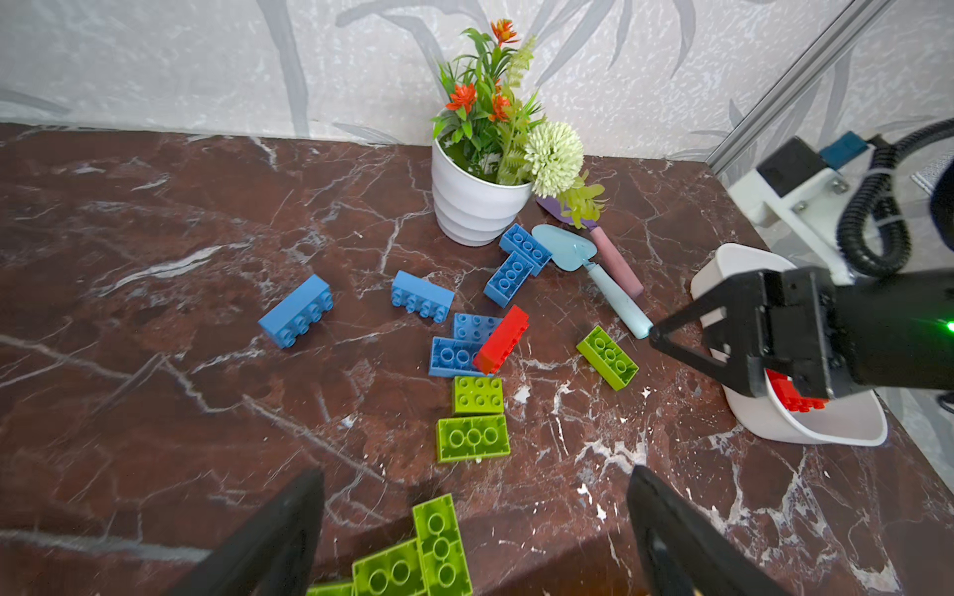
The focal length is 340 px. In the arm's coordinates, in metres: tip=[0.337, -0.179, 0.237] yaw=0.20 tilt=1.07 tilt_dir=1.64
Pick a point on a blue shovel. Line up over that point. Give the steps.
Blue shovel: pixel (594, 268)
Going straight down, the gripper lands at: (405, 519)
Offset right in the image ≈ 0.212 m
Offset up in the image ≈ 0.259 m
Image right, in the arm's axes = (cos(yaw), sin(yaw)) = (cos(0.20), sin(0.20)) = (0.980, 0.199)
Image up, in the arm's axes = (-sin(yaw), cos(yaw)) = (-0.199, 0.980)
Move = offset right × image right + offset up × image up = 0.212 × (0.980, 0.199) + 0.259 × (-0.199, 0.980) = (0.156, 0.296) m
New position = tip + move = (0.337, -0.179) + (0.156, 0.296) = (0.493, 0.117) m
Distance to move = √(0.156² + 0.296²) = 0.335 m
Lined up before the move (within 0.02 m)? 0.335 ≥ 0.02, so no
